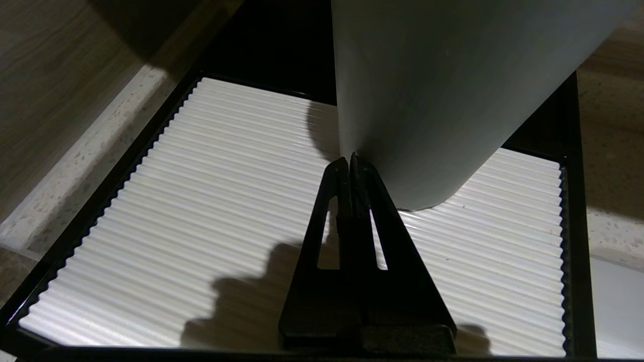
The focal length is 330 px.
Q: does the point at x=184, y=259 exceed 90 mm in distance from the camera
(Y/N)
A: Y
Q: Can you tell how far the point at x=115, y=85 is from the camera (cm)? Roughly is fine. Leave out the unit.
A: 21
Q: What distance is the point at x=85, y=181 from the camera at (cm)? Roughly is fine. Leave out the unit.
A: 19
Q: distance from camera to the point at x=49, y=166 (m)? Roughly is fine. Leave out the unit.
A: 0.18
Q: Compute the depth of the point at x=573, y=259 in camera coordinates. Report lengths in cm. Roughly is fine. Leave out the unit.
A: 13
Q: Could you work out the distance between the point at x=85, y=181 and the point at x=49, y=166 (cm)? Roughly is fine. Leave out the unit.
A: 2
